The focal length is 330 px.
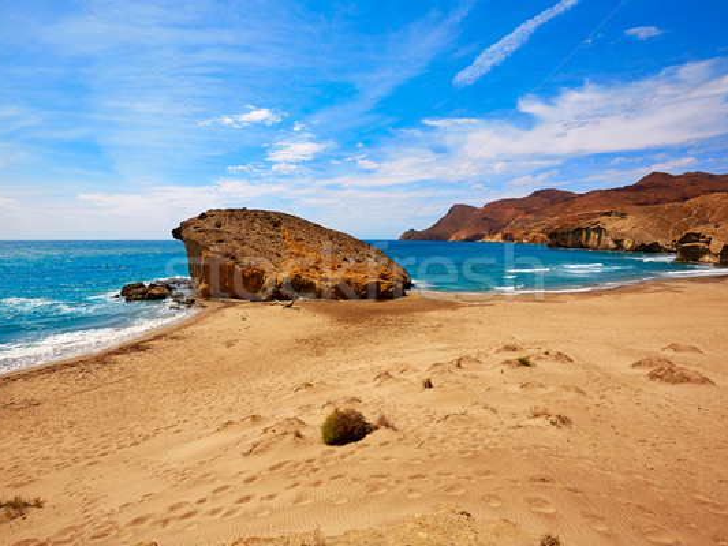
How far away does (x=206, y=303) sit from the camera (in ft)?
69.4

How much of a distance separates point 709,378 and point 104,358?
686 inches

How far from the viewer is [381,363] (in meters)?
9.91

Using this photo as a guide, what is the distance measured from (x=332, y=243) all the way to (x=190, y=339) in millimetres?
13336

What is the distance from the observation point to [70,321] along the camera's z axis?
1736 centimetres

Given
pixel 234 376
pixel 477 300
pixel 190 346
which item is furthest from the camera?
pixel 477 300

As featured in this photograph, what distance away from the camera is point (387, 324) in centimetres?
1592

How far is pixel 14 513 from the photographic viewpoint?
4.08 meters

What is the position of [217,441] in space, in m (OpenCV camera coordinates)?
(-2.59, 2.99, 5.83)

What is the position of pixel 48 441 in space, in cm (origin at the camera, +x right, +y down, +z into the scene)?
(-658, 352, 676)

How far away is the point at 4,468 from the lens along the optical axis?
584cm

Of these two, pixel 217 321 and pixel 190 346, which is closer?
pixel 190 346

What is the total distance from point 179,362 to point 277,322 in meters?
5.23

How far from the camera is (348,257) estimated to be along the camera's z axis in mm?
24134

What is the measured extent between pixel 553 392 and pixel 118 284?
124 ft

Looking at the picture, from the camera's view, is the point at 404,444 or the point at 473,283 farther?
the point at 473,283

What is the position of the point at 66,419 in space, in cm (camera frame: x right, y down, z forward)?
(-709, 350, 773)

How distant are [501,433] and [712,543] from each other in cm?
224

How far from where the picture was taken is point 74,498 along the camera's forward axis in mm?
4553

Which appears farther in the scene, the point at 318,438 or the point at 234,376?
the point at 234,376

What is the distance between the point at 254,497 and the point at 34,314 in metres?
23.0

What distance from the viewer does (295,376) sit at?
9.68 metres

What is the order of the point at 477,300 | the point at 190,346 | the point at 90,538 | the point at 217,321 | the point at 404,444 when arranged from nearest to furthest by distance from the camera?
1. the point at 90,538
2. the point at 404,444
3. the point at 190,346
4. the point at 217,321
5. the point at 477,300
